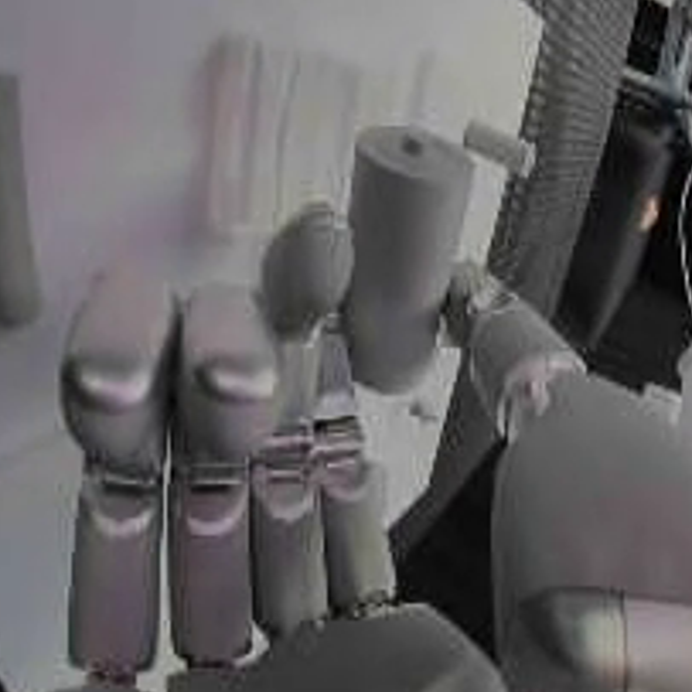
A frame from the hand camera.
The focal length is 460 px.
Determine whether the point at (90, 267) or the point at (305, 25) is closer to the camera.
The point at (90, 267).

Report the depth value at the point at (485, 141). Roughly is fine.
25 cm.

Distance to the point at (482, 117) exceeds distance to the point at (76, 5) by how much? Roughly is fine.
18 cm.

Give the depth of the point at (250, 127) relative to the camera. Roughly is fine.
16 cm.

Depth to the point at (509, 185), please. Roughly is fine.
36 cm.

For the log: distance between the point at (485, 141) and the point at (250, 127)? Roughly is fine.
15 cm.

